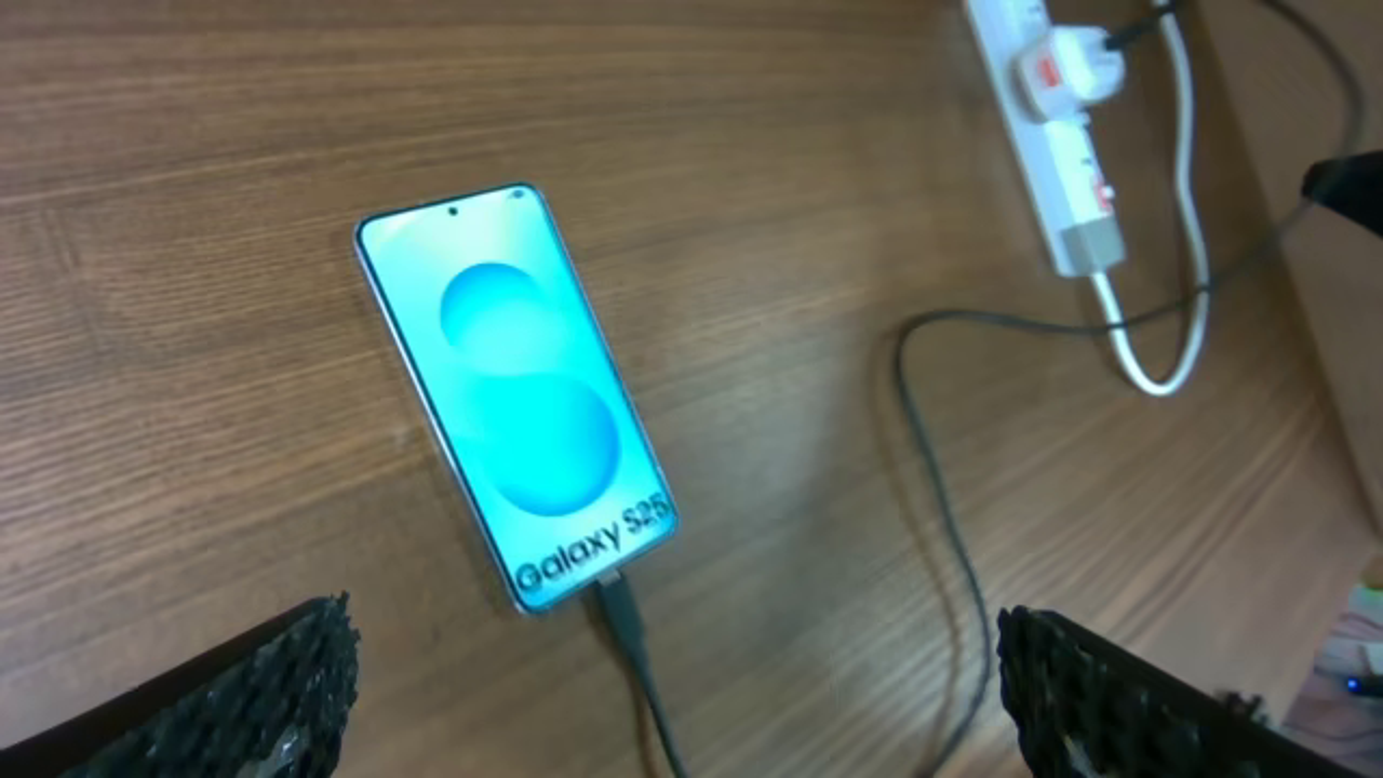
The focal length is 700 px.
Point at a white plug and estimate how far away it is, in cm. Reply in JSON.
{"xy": [1068, 68], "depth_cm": 41.6}
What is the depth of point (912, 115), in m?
0.412
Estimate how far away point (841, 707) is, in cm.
30.9
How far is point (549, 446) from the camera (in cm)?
25.0
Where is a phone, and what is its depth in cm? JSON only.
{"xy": [463, 256], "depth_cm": 24.6}
